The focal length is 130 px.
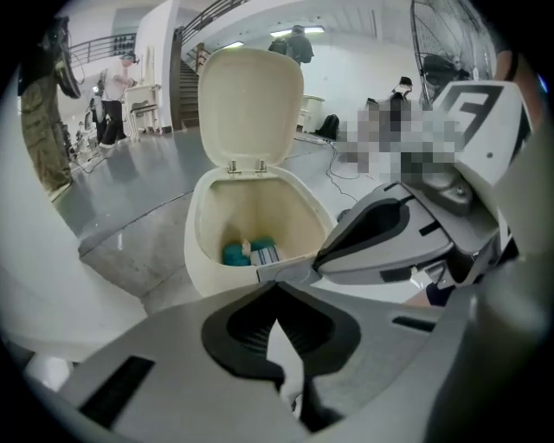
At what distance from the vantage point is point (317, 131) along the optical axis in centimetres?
256.7

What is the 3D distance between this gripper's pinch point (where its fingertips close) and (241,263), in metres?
0.312

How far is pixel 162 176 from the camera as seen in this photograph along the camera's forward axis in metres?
0.439

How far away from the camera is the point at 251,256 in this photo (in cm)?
41.8

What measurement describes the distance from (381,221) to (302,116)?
2999 mm

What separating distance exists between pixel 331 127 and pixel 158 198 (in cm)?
310.9

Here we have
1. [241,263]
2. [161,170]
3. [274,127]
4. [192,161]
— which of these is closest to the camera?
[274,127]

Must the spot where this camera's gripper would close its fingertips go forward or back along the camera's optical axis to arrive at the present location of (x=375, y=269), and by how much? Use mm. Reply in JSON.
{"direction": "back", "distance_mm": 37}

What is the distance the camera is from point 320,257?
0.116m

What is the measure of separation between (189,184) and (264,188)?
0.938 ft

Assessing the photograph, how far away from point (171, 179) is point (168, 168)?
0.158 m

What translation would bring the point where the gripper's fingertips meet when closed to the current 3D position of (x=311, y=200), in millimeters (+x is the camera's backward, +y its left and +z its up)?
(-127, -60, 90)

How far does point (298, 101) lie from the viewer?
0.210 m

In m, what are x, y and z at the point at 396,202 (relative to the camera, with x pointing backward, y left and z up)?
(-0.091, -0.109, 0.016)

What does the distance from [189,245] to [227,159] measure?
20.2cm

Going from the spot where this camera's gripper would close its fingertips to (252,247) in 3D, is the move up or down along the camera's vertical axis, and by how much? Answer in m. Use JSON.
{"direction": "down", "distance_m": 0.043}

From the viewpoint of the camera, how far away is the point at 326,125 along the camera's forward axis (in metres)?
2.319

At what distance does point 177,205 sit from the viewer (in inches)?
13.53

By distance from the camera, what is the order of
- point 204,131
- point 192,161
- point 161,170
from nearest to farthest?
point 204,131 < point 161,170 < point 192,161

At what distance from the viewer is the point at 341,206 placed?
3.128 feet

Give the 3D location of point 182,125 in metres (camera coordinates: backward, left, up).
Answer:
(-1.423, 1.362, 1.399)

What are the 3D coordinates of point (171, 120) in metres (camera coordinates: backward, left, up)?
(-1.253, 1.425, 1.376)

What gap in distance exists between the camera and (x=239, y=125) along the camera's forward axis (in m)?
0.226

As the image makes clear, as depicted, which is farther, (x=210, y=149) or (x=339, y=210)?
(x=339, y=210)

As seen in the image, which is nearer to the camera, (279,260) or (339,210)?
(279,260)

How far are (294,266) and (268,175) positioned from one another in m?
0.230
